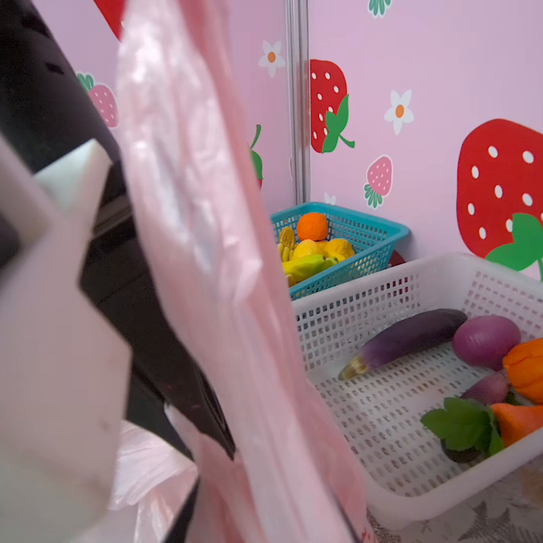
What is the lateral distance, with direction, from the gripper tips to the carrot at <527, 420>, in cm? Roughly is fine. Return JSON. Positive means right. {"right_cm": 25}
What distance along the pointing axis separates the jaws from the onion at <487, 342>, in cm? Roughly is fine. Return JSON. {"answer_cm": 28}
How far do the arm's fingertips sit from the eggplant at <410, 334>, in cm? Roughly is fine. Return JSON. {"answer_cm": 43}
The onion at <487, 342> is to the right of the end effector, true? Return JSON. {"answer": true}
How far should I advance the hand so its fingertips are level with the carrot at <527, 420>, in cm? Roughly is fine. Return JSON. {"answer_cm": 17}
